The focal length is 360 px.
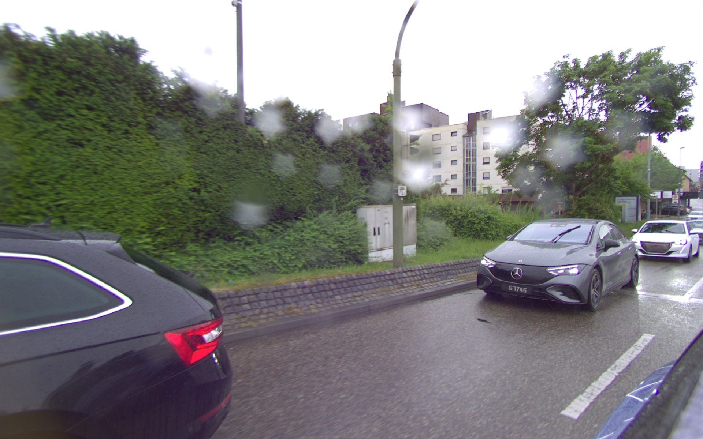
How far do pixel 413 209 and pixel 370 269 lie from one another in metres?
3.54

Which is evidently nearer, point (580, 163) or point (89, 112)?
point (89, 112)

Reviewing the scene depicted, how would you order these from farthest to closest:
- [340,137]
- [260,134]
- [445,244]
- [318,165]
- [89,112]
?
[445,244]
[340,137]
[318,165]
[260,134]
[89,112]

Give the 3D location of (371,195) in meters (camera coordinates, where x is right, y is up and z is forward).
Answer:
(0.68, 0.53, 10.04)

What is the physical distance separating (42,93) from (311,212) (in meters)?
4.80

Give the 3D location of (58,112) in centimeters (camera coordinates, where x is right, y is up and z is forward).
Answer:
(-387, 132, 488)

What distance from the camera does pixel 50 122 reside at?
4.83 metres

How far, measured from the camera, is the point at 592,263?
599 centimetres

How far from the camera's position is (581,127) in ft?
58.4

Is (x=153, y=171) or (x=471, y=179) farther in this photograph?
(x=471, y=179)

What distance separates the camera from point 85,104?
516 centimetres

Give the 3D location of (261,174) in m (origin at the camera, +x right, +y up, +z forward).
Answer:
(-1.68, 0.77, 7.14)

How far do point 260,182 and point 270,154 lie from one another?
0.77 m

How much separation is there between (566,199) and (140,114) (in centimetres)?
2140

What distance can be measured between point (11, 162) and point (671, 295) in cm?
1080

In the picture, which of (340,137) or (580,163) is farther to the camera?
(580,163)

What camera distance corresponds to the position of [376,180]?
10412mm

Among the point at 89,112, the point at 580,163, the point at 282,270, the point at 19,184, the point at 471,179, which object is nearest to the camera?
the point at 19,184

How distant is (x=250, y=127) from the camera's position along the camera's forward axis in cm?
701

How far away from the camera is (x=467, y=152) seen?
227 ft

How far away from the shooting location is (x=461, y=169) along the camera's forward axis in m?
70.7

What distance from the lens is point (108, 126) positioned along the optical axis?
5313 millimetres

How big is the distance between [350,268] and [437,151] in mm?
74590
